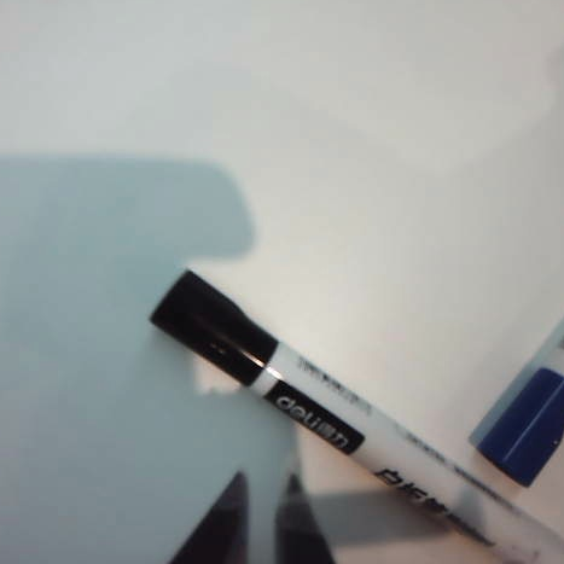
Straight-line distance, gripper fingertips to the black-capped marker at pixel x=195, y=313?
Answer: 5.6 cm
